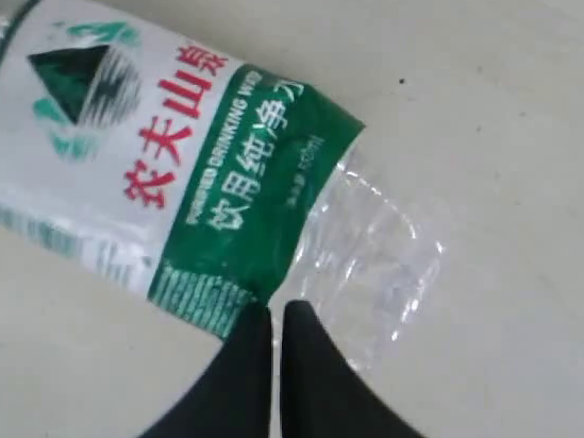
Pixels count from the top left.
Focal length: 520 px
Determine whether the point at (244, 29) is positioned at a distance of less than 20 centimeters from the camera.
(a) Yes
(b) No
a
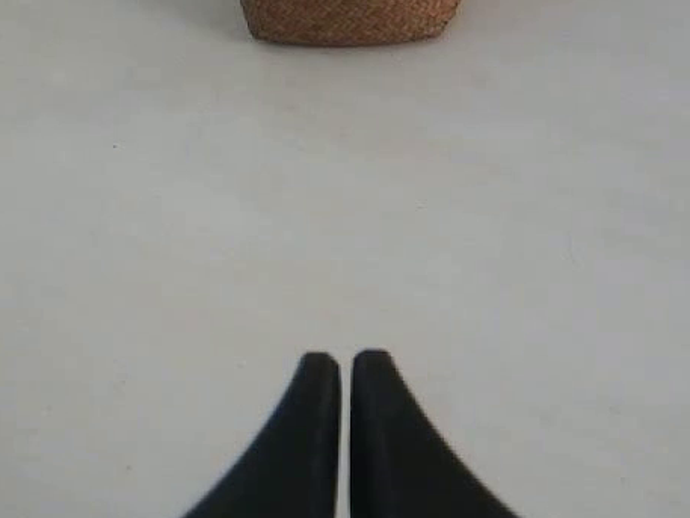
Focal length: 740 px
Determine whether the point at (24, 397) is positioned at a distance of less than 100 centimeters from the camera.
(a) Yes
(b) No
a
